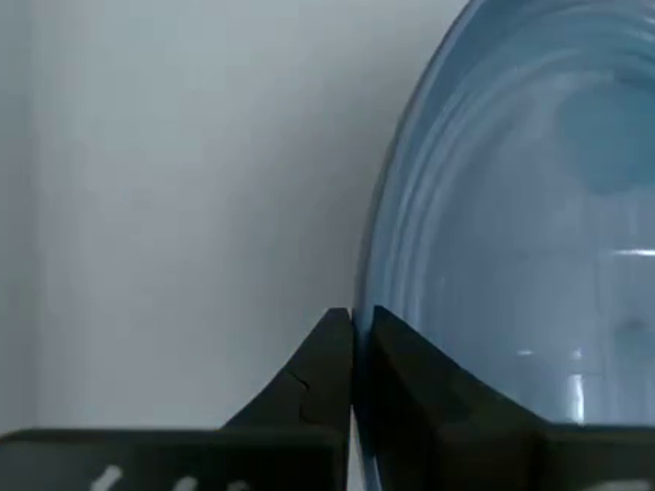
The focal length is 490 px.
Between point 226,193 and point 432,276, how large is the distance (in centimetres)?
7.6

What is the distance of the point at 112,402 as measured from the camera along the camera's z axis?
0.505ft

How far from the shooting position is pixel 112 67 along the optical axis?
149mm

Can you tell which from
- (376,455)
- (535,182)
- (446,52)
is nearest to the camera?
(376,455)

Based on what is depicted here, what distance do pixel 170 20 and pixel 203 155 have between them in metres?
0.044

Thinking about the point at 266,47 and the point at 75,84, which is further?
the point at 266,47

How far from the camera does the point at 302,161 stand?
6.93 inches

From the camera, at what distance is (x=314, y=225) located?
0.179m

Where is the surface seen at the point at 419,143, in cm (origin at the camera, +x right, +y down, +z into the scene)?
(2.2, -2.5, 12.1)

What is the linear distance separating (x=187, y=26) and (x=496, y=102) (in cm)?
10.0

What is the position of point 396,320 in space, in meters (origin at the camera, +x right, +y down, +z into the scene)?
(0.013, 0.015, 0.098)

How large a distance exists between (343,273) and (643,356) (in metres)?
0.098

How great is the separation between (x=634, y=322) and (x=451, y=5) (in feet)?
0.441

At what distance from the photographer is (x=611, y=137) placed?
149mm

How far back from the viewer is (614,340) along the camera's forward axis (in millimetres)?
150

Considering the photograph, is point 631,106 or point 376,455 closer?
point 376,455

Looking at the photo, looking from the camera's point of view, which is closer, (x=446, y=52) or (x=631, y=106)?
(x=446, y=52)

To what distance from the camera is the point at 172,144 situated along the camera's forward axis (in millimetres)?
158

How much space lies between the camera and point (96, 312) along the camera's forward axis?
0.493ft

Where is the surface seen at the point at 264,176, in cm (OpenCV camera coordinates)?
(-2.2, -2.4, 17.1)

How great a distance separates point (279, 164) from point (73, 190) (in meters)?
0.067

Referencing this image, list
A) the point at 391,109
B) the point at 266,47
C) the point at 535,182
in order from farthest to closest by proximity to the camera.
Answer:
1. the point at 391,109
2. the point at 266,47
3. the point at 535,182

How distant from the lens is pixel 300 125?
175 mm
